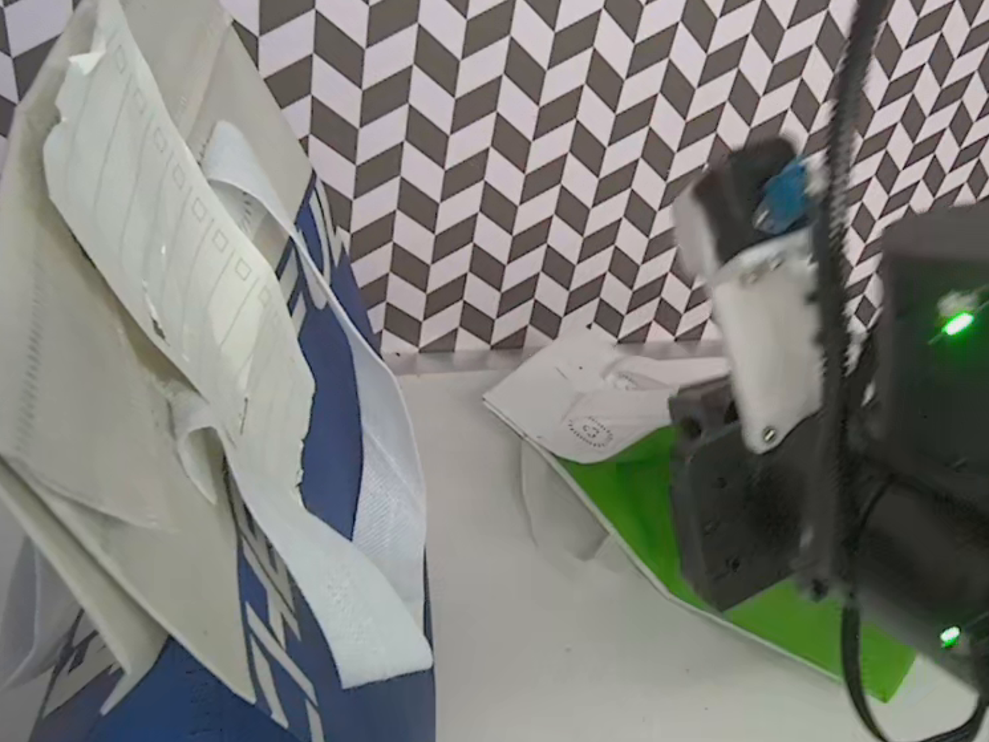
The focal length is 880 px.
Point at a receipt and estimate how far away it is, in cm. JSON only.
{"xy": [137, 202], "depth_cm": 19.6}
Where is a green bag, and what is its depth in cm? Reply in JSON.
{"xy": [615, 490], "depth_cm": 52.3}
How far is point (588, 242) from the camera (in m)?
0.582
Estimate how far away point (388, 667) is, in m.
0.252
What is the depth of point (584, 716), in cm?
43.4
